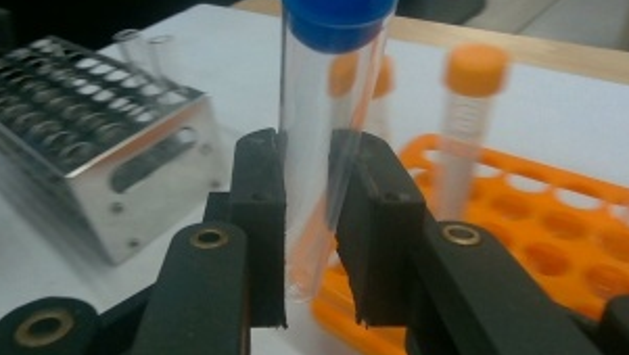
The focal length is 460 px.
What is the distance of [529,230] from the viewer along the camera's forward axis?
206 mm

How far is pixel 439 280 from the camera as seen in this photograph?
7.0cm

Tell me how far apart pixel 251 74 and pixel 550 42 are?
309 mm

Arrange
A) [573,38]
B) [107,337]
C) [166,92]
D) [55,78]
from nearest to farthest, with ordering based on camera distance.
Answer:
1. [107,337]
2. [166,92]
3. [55,78]
4. [573,38]

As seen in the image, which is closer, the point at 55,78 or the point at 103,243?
the point at 103,243

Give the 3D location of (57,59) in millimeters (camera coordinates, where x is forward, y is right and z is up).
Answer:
(360, -215, 99)

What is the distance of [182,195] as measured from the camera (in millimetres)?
300

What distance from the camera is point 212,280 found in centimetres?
6.3

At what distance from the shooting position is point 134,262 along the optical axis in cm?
28.0

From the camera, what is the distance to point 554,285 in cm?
18.3

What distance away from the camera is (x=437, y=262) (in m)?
0.072

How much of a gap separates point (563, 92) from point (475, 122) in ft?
0.802

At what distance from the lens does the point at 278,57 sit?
1.597 feet

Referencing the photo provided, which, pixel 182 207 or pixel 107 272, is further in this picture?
pixel 182 207

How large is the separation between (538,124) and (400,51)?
0.545 feet

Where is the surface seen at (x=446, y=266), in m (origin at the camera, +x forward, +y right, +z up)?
(0.070, 0.019, -0.013)

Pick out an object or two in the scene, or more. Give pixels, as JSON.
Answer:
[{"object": "blue-capped tube", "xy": [324, 120]}]

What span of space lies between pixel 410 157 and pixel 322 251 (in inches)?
6.49
